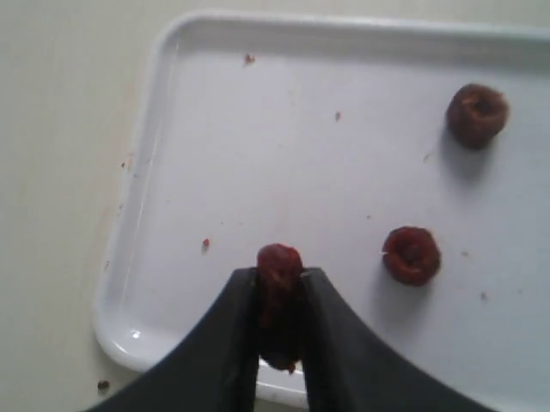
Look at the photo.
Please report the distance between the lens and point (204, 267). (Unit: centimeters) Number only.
22.8
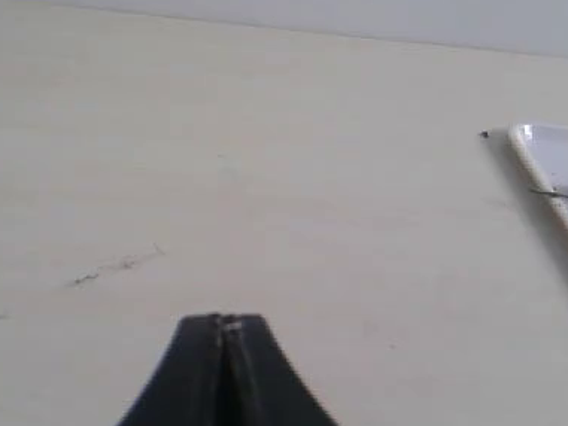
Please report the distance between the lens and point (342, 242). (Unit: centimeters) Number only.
44.9
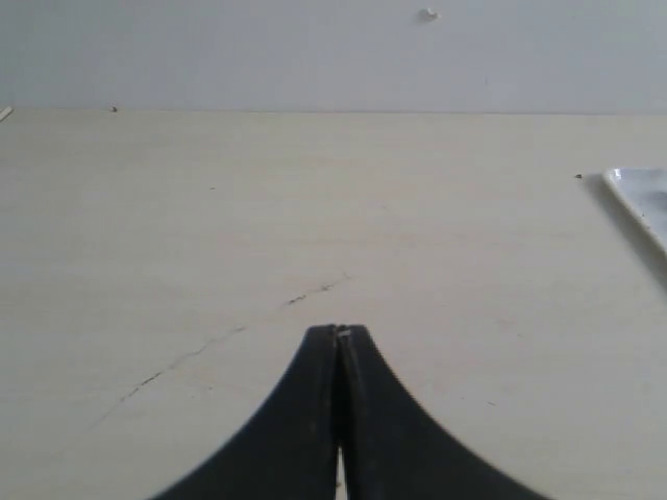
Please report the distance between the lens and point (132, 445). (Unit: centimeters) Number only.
28.9
